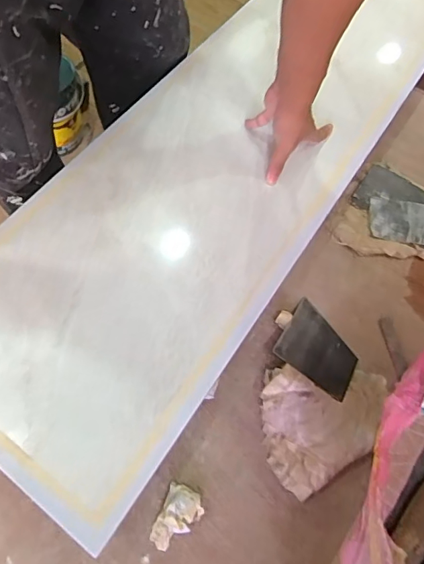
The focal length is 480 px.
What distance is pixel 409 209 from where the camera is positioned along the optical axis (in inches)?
27.19

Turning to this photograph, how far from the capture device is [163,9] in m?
0.613

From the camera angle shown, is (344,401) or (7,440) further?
(344,401)

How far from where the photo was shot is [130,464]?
1.633 feet

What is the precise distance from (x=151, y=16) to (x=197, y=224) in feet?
0.970

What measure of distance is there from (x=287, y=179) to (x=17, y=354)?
0.414 m

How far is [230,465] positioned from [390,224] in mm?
387

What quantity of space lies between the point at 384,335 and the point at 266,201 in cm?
22.6

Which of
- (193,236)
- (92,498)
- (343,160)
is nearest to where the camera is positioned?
(92,498)

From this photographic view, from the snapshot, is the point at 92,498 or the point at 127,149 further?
the point at 127,149

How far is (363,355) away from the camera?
24.78 inches

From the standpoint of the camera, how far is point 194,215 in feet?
2.033

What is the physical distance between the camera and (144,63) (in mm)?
704

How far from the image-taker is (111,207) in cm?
60.9

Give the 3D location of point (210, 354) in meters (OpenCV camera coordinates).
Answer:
(-0.002, 0.080, 0.552)

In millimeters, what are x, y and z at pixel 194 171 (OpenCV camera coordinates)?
(-25, -153, 646)

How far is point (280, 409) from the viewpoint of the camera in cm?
56.5

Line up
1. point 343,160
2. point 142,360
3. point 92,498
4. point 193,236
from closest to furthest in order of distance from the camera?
point 92,498
point 142,360
point 193,236
point 343,160

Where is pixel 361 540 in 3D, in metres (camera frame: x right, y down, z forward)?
(0.112, 0.194, 0.400)

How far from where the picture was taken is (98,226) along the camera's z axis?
598 millimetres

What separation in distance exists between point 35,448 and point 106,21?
528 millimetres

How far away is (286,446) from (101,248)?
0.312 metres

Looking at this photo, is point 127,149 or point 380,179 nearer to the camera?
point 127,149
